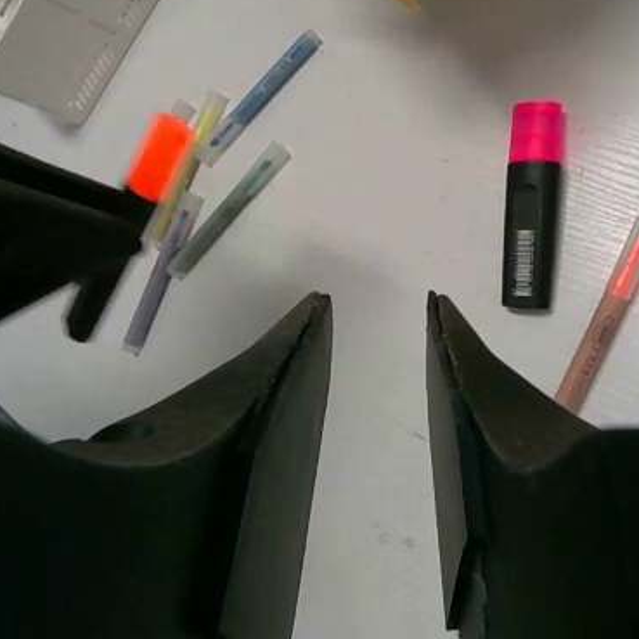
1. Toward the yellow pen at (217, 103): does the barcode at (523, 239) go closer to the camera or farther from the camera?
farther
2. Judging by the photo, are the gripper fingertips left of the yellow pen at (217, 103) or right of it?
right
3. Would the highlighter at (535, 158) remain out of reach after the fingertips travel 9 centimetres straight toward it?
yes
